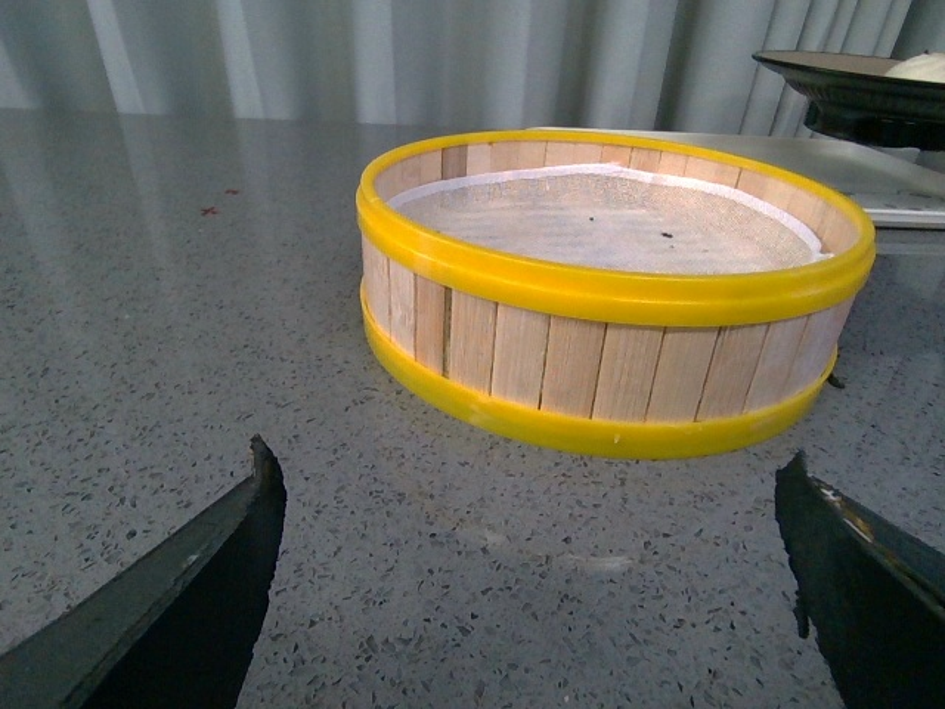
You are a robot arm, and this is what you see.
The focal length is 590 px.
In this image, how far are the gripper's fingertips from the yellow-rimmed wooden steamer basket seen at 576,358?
0.090 m
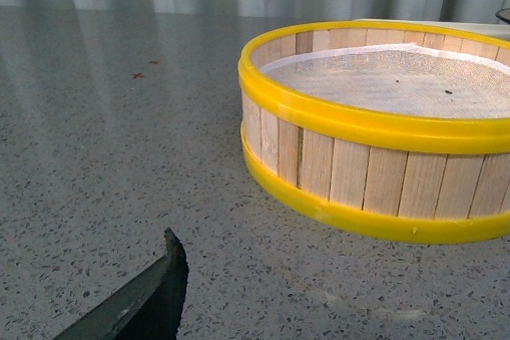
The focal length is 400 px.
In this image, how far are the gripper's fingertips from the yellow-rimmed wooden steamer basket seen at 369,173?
0.091 m
